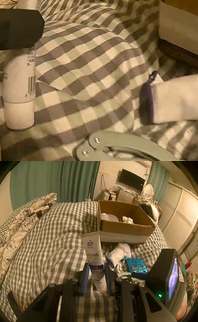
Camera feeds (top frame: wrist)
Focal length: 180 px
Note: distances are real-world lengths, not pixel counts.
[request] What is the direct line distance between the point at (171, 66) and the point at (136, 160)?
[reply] Approximately 137 millimeters
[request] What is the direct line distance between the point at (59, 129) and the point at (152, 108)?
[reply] Approximately 86 millimeters
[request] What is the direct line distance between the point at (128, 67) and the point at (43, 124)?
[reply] Approximately 96 millimeters
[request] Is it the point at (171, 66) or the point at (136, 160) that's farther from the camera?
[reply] The point at (171, 66)
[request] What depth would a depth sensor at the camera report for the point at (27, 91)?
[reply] Approximately 96 millimeters
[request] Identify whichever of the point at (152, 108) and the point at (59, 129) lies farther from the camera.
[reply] The point at (152, 108)
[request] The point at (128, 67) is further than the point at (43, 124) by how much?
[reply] Approximately 61 millimeters
